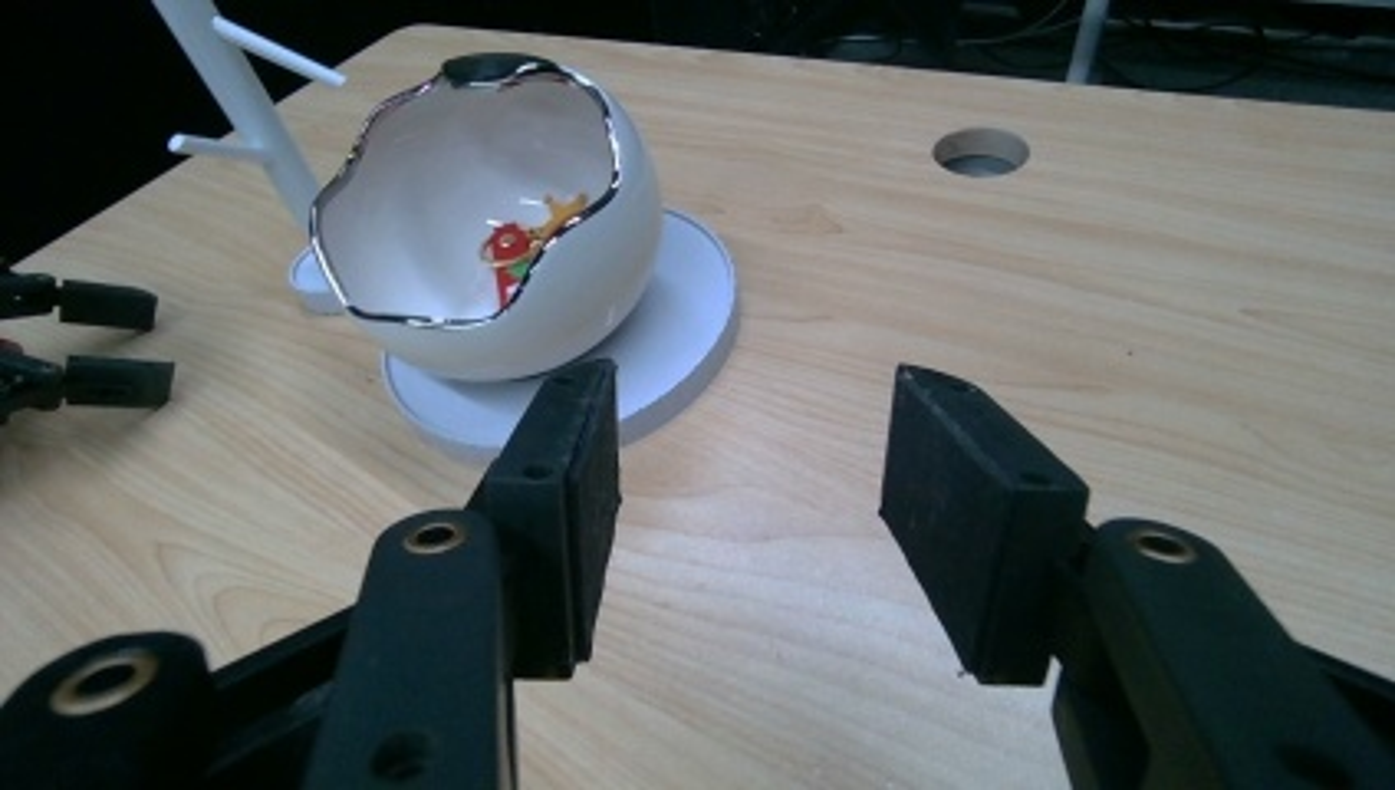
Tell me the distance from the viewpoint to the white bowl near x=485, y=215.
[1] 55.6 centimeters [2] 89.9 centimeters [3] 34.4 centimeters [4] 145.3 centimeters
3

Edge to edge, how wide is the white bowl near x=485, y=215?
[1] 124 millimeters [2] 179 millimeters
1

